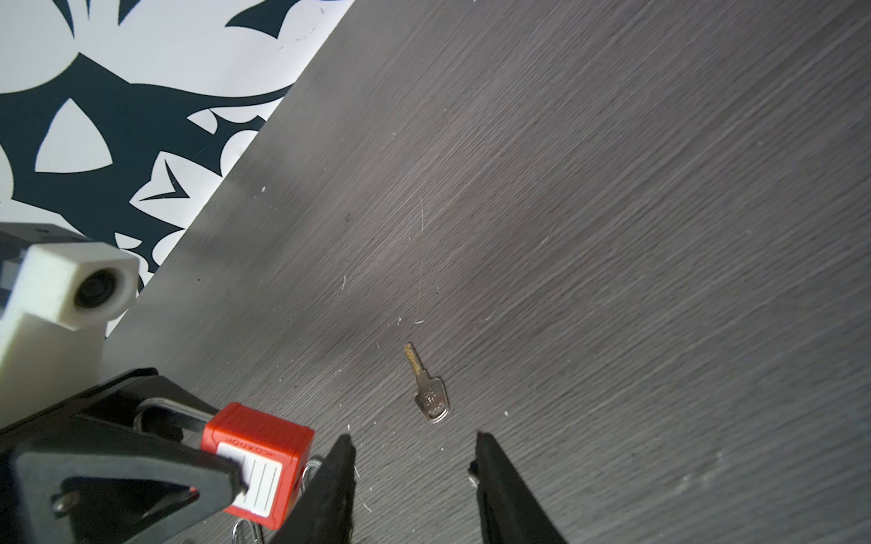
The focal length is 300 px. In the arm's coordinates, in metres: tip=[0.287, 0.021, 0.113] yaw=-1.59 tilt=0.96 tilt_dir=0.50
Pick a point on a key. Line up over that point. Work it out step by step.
Key: at (431, 397)
Spot straight below the gripper: (517, 418)
Gap right in the picture ≈ -0.054 m
Gap up in the picture ≈ 0.010 m
Picture right, in the arm's axes = (cos(yaw), sin(yaw)) = (cos(-1.59), sin(-1.59)) = (-0.019, -1.000)
Picture up, in the arm's axes = (-sin(yaw), cos(yaw)) = (1.000, -0.019)
Move = gap right × picture right + gap up × picture up = -0.054 × (-0.019, -1.000) + 0.010 × (1.000, -0.019) = (0.011, 0.054) m
Target = tip + move = (0.287, 0.021) + (0.011, 0.054) = (0.298, 0.075) m
Distance to move = √(0.011² + 0.054²) = 0.055 m
Already lined up (within 0.02 m)? 0.055 ≥ 0.02, so no
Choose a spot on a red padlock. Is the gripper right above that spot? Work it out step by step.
Red padlock: at (267, 444)
Spot straight below the gripper: (517, 418)
Gap right in the picture ≈ -0.079 m
Gap up in the picture ≈ -0.005 m
Picture right, in the arm's axes = (cos(yaw), sin(yaw)) = (cos(-1.59), sin(-1.59)) = (-0.019, -1.000)
Picture up, in the arm's axes = (-sin(yaw), cos(yaw)) = (1.000, -0.019)
Move = gap right × picture right + gap up × picture up = -0.079 × (-0.019, -1.000) + (-0.005) × (1.000, -0.019) = (-0.003, 0.079) m
Target = tip + move = (0.287, 0.021) + (-0.003, 0.079) = (0.284, 0.100) m
Distance to move = √((-0.003)² + 0.079²) = 0.079 m
Lined up (within 0.02 m)? 0.079 ≥ 0.02, so no
